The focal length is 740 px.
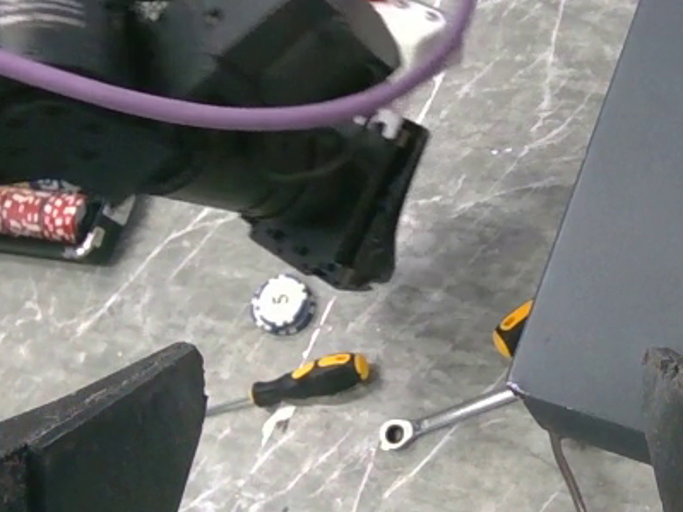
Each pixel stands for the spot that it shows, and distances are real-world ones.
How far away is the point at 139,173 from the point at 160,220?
14.01 inches

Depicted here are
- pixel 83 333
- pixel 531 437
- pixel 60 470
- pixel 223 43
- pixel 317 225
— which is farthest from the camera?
pixel 83 333

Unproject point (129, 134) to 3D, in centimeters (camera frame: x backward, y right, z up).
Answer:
(-27.8, -7.4, 4.3)

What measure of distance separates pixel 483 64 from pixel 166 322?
1.052 feet

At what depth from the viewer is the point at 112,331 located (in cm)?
61.4

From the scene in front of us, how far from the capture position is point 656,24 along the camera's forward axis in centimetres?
18.0

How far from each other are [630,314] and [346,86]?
17.6 cm

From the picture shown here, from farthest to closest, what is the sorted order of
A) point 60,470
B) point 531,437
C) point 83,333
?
1. point 83,333
2. point 531,437
3. point 60,470

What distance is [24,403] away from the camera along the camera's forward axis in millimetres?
617

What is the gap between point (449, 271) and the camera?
0.522 metres

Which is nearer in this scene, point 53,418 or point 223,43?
point 53,418

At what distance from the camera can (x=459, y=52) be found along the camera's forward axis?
23.51 inches

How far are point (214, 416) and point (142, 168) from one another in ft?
0.966

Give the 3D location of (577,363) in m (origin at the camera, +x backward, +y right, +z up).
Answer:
(-0.155, 0.051, -0.023)

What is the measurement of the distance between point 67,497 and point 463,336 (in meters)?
0.414

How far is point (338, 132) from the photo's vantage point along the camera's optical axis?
1.204 ft

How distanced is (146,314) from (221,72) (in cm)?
35.9

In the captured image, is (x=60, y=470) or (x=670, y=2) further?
(x=670, y=2)

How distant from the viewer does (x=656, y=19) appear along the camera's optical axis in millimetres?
180

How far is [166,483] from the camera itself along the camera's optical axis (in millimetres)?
134

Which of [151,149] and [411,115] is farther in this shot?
[411,115]

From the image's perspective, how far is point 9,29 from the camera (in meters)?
0.256

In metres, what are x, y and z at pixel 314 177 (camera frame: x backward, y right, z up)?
(-0.361, -0.012, 0.038)
